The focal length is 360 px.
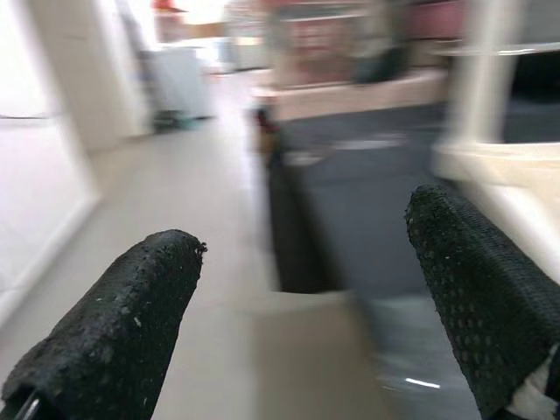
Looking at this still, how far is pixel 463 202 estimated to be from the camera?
8.6cm

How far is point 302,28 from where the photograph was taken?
3.632 ft

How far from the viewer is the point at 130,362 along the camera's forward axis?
63 millimetres

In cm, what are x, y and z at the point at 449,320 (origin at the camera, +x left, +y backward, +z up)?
(-3.6, -7.8, -2.4)

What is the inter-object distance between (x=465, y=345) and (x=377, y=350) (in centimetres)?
21.9

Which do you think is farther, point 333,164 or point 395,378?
point 333,164

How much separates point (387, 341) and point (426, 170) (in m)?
0.322

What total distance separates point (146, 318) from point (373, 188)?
0.458 meters

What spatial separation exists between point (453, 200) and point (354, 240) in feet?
1.036

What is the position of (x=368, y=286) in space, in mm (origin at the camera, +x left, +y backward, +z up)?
(-78, -333, -72)

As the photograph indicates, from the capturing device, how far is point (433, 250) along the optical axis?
0.087m

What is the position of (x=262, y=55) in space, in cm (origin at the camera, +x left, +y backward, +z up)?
(7.4, -120.2, 51.8)

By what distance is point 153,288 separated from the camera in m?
0.073

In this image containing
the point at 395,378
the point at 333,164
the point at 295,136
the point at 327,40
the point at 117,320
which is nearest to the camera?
the point at 117,320

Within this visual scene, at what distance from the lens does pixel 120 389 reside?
2.40 inches

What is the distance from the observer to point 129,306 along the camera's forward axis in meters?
0.065

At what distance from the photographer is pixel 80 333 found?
0.057 meters

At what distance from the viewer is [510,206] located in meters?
0.400

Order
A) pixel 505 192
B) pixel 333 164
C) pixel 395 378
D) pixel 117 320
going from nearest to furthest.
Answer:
pixel 117 320 → pixel 395 378 → pixel 505 192 → pixel 333 164

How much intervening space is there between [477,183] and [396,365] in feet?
0.900

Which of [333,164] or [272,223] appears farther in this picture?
[272,223]
